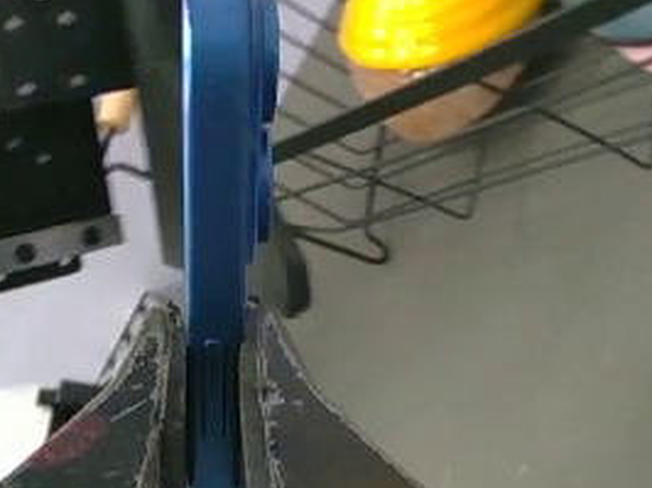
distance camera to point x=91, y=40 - 25.3 centimeters.
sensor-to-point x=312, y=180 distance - 73.0 centimeters.
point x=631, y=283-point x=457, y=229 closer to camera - Point x=631, y=283.
